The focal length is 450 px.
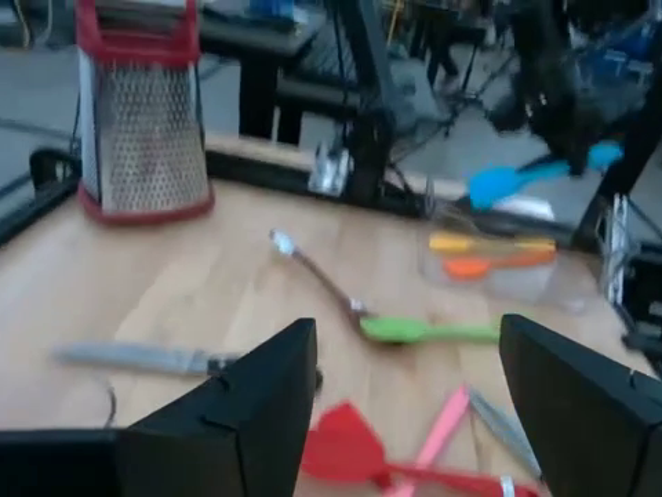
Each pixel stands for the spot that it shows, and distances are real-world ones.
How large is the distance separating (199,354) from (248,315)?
0.076 m

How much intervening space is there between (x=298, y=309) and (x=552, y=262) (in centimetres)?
39.4

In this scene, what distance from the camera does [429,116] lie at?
0.948 m

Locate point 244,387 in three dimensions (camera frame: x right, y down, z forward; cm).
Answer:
(-1.3, 2.2, 7.1)

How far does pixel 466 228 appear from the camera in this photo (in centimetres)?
67.5

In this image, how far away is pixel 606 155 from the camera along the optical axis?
0.543 m

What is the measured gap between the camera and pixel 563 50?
0.456m

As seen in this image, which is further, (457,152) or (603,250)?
(457,152)

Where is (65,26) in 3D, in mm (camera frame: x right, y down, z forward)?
(-2201, -1842, 3871)

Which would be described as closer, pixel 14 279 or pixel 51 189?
pixel 14 279

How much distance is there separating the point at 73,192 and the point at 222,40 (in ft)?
1.604

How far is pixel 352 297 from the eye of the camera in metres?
0.505

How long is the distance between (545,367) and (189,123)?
531 mm

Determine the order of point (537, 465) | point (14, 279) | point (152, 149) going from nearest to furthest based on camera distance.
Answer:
point (537, 465) → point (14, 279) → point (152, 149)

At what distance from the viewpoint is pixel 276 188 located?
2.232 feet

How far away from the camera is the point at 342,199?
0.677 m

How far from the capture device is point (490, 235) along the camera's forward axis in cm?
67.5
